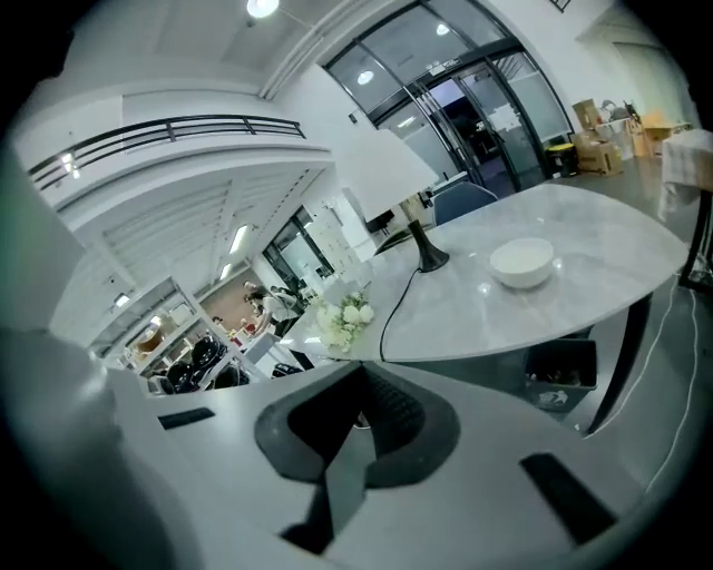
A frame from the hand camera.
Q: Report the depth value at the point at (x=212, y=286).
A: 445.4 cm, roughly.
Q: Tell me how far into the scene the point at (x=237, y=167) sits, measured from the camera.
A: It's 151.8 cm away.
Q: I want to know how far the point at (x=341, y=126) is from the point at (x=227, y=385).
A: ~436.1 cm
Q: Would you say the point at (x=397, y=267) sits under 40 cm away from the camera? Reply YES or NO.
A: NO.
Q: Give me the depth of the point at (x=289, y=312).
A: The point at (x=289, y=312) sits about 293.8 cm away.
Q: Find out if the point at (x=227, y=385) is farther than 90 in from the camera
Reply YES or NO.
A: NO.
